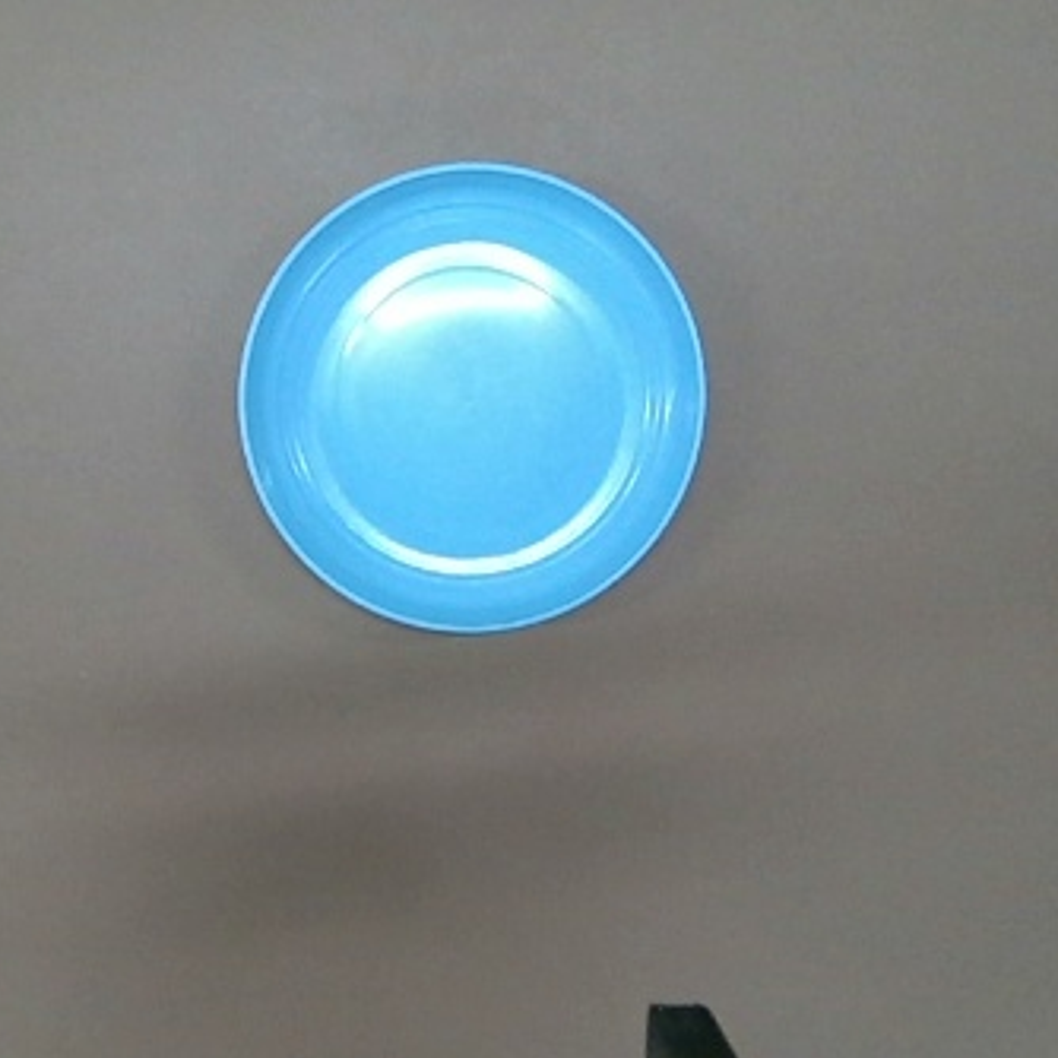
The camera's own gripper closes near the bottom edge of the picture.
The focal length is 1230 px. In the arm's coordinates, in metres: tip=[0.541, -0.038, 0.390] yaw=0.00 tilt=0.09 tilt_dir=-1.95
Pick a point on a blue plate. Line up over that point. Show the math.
Blue plate: at (470, 362)
Where the gripper would land: (371, 557)
Offset right in the picture ≈ 0.044 m
Offset up in the picture ≈ 0.084 m
Picture right, in the arm's axes = (cos(yaw), sin(yaw)) = (cos(0.00), sin(0.00)) = (1.000, 0.000)
Picture up, in the arm's axes = (-sin(yaw), cos(yaw)) = (0.000, 1.000)
Move = offset right · picture right + offset up · picture up = 0.044 · (1.000, 0.000) + 0.084 · (0.000, 1.000) = (0.044, 0.084) m
Target = tip + move = (0.541, -0.038) + (0.044, 0.084) = (0.585, 0.046) m
Length of the move = √(0.044² + 0.084²) = 0.095 m
Already lined up (within 0.02 m)? 0.095 ≥ 0.02, so no
